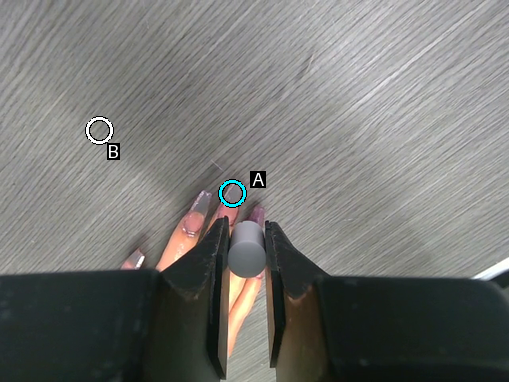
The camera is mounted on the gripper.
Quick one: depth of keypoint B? 16.1 centimeters
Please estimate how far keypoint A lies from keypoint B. 7.6 centimeters
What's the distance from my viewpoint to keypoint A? 16.6 centimeters
